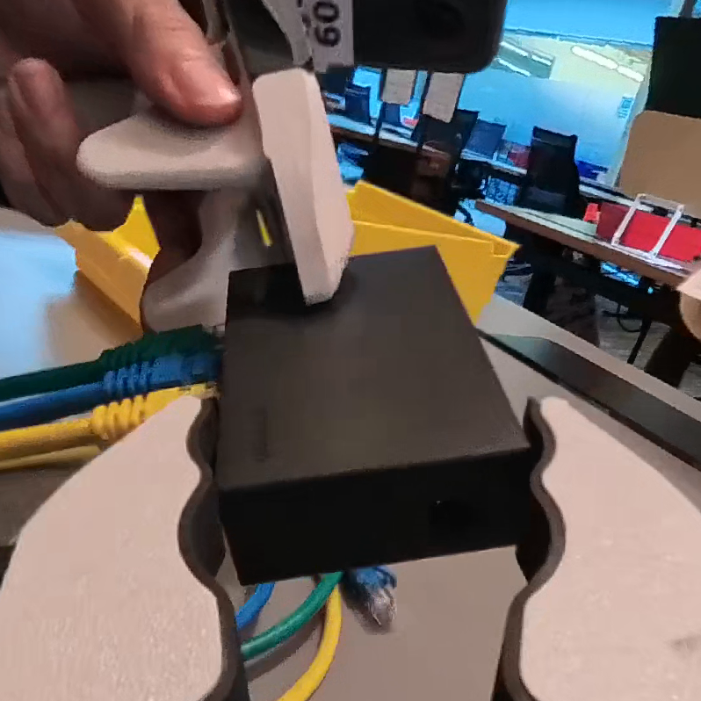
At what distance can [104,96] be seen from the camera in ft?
0.73

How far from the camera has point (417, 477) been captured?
114mm

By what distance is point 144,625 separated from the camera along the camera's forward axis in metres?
0.08

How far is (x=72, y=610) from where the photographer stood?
7.8 centimetres
